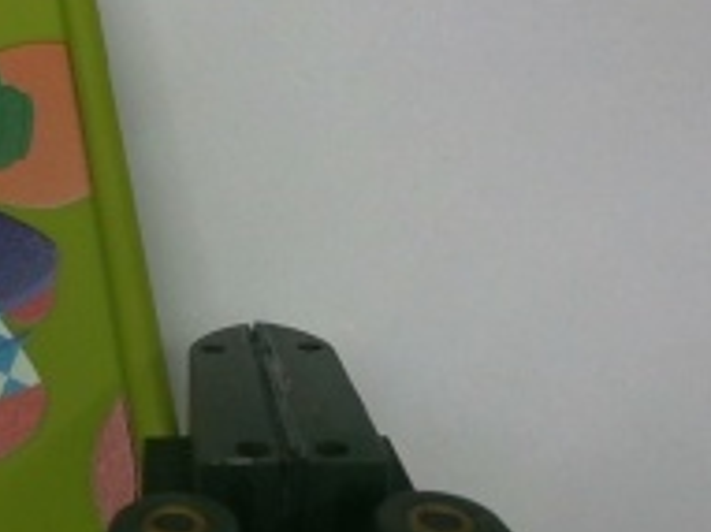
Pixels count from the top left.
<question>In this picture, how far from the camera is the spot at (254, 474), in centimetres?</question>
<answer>7.3 cm</answer>
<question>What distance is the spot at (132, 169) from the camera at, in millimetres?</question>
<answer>134 mm</answer>
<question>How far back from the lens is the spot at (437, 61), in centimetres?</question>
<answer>15.7 cm</answer>
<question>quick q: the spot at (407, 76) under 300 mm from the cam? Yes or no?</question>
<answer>yes</answer>
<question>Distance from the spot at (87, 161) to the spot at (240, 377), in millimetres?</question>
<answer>52 mm</answer>
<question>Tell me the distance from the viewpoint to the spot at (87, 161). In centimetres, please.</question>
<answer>12.1 cm</answer>
